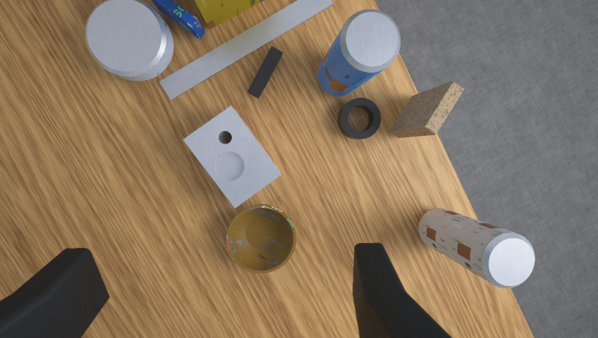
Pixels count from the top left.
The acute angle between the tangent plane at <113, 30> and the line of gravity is 90 deg.
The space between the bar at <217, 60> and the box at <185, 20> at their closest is 18 mm.
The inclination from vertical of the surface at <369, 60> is 90 deg.
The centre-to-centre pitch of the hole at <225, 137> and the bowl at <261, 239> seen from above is 124 mm.
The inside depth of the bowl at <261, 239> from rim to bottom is 29 mm.
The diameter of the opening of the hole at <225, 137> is 14 mm.
